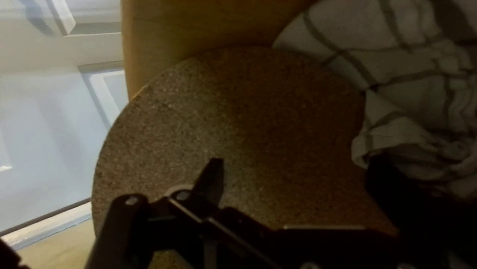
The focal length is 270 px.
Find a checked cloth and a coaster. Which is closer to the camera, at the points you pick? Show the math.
Checked cloth: at (406, 63), depth ≈ 13.3 cm
Coaster: at (261, 134), depth ≈ 15.6 cm
Comparison: 13.3 < 15.6
Answer: checked cloth
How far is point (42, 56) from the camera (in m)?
0.668
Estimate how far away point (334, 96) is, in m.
0.154
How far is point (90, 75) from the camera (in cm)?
69.7
